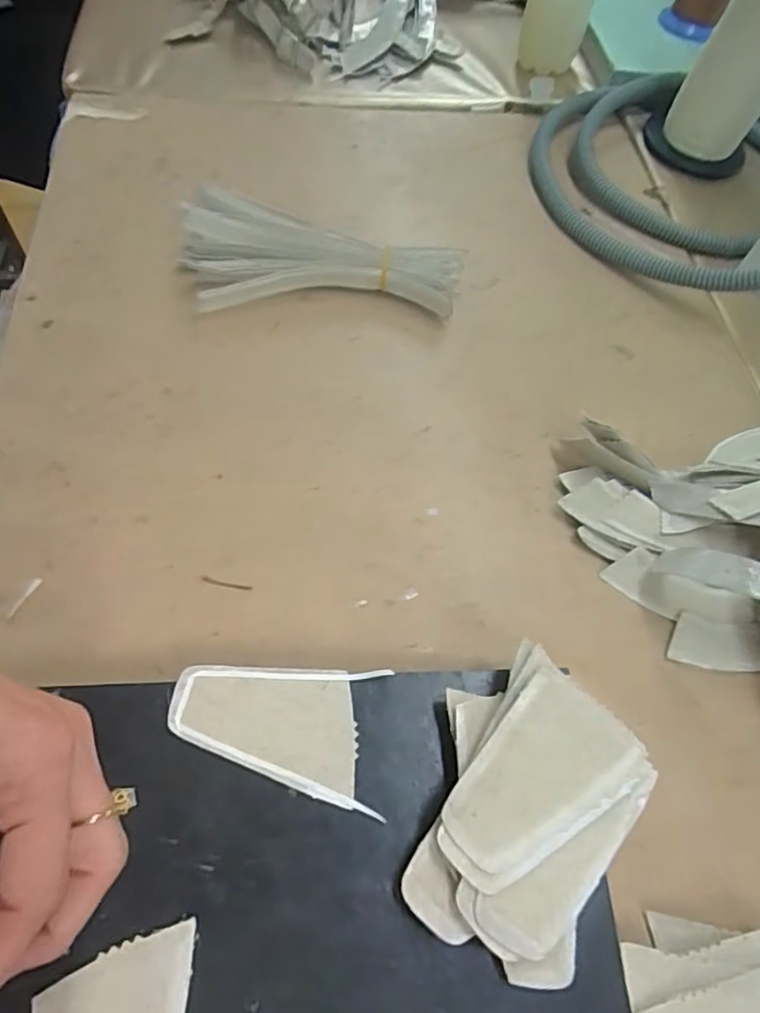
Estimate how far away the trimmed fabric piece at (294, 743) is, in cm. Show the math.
Edge pixels: (180, 675), (394, 674)
Actual span ≈ 9.8 cm
Span in the image = √((394 - 180)² + (675 - 674)²) = 214 px
Focal length ≈ 590 px
Depth = focal length × actual span / span in the image = 590 × 9.8 / 214 = 27.0 cm
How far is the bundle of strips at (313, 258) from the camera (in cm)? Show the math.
Edge pixels: (181, 243), (453, 305)
Actual span ≈ 20.2 cm
Span in the image = √((453 - 181)² + (305 - 243)²) = 279 px
Depth = focal length × actual span / span in the image = 590 × 20.2 / 279 = 42.7 cm
